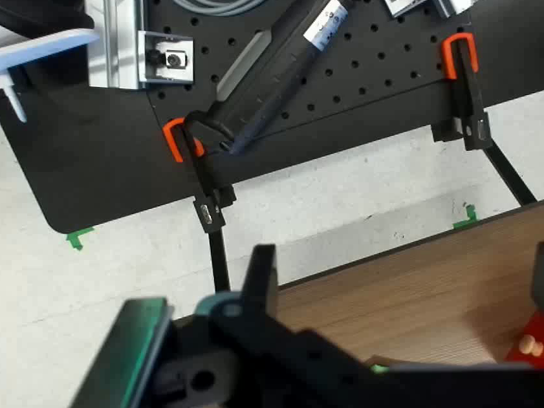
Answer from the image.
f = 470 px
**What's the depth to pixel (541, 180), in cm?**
about 128.8 cm

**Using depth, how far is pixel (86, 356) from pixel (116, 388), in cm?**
about 142.4 cm

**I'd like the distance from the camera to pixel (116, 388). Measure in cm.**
about 9.0 cm

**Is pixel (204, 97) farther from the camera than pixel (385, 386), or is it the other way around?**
pixel (204, 97)

